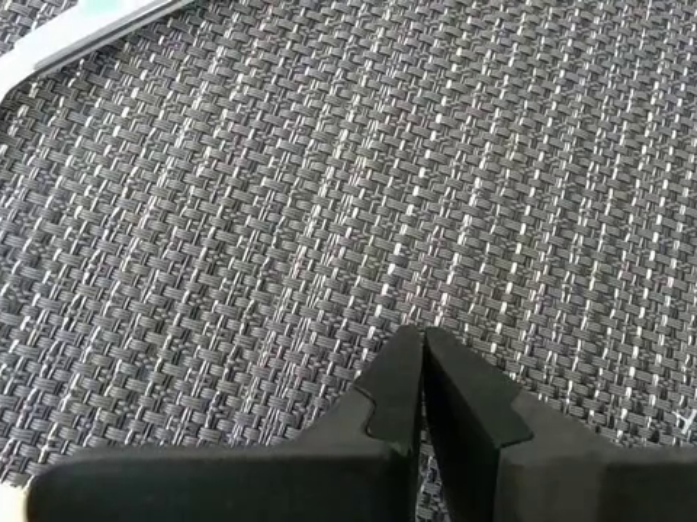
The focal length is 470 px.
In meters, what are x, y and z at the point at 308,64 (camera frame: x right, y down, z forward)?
(-0.010, -0.048, 0.115)

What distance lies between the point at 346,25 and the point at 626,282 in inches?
3.67

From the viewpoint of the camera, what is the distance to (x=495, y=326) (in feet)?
0.342

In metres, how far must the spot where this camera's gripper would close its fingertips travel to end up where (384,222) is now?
0.030

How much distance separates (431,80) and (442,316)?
0.059m

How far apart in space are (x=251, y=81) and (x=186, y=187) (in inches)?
1.17

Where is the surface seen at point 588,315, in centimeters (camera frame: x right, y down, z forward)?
(5.6, 1.3, 10.6)

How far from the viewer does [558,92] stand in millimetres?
119

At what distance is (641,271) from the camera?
109 mm

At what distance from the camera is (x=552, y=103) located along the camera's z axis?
0.387 ft

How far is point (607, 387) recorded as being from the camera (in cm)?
10.3

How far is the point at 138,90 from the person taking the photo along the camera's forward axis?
11.1cm

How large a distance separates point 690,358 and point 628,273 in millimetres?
25

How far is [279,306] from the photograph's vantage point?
0.343 ft

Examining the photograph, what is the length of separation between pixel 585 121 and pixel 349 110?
2.42 inches

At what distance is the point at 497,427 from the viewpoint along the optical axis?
0.061 metres

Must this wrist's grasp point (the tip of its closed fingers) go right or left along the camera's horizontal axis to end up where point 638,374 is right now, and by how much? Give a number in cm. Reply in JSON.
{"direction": "right", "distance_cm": 5.0}

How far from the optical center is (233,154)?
110mm

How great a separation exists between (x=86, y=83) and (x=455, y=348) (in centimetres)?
10.0

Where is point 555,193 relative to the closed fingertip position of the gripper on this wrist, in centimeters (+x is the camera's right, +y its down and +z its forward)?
(3.4, -3.7, 0.5)

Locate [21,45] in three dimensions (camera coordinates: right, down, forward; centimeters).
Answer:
(-7.3, -4.8, 11.0)
